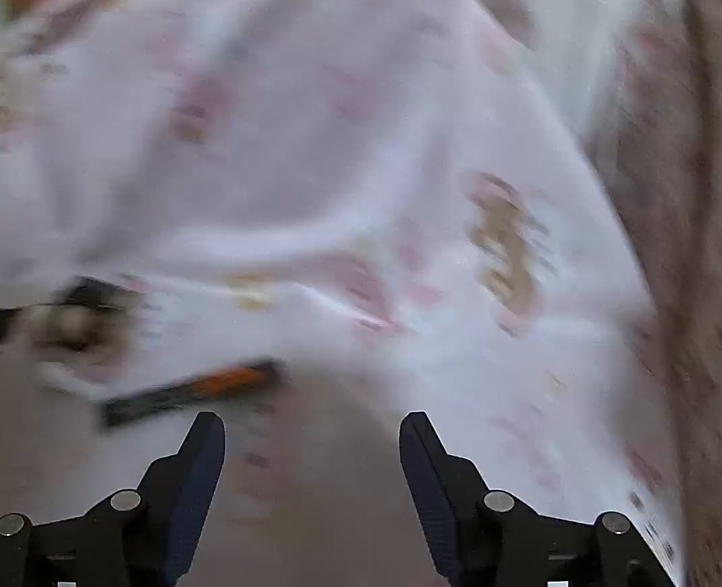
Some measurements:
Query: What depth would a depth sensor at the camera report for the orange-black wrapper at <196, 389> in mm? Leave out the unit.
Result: 192
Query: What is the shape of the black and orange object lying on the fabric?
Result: It is a long, narrow bar, roughly rectangular in outline.
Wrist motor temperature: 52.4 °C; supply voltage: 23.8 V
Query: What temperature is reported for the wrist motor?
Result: The wrist motor temperature is reported as 52.4 °C.
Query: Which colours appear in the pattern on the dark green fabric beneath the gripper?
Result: The fabric is whitish, not dark green, with pink and yellowish markings.
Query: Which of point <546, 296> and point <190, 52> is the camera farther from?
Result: point <546, 296>
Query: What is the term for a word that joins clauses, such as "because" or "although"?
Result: Such a word is called a conjunction.
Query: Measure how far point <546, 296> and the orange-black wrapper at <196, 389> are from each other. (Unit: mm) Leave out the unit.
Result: 213
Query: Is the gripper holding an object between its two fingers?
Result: No, it is not.
